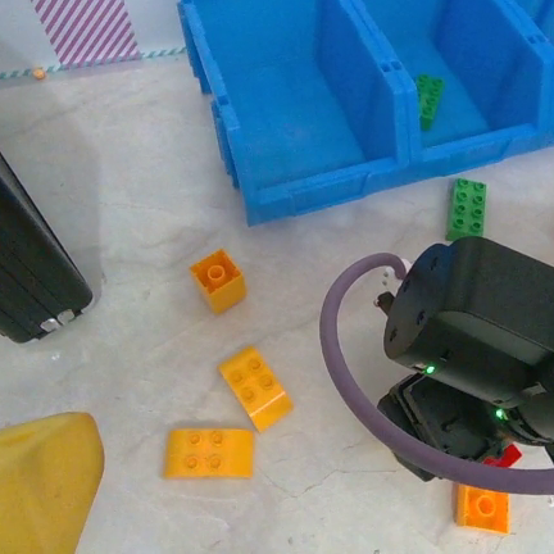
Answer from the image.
**Seen from the wrist camera, is moving the yellow lego at (254, 384) toward the orange brick at (481, 509) a move to the right or to the left?**
Right.

**In the camera's frame, what displacement brings the green lego at (467, 210) to where the yellow lego at (254, 384) is? Give left/right, up/down and forward/back.**
Left 185 mm; down 138 mm; back 101 mm.

**Tell me if the orange brick at (481, 509) is up or down from the green lego at (467, 210) in this photo.**
Down.

**Moving 90 mm along the pointing direction, do the gripper's fingertips undershoot the orange brick at (481, 509)?**
Yep.

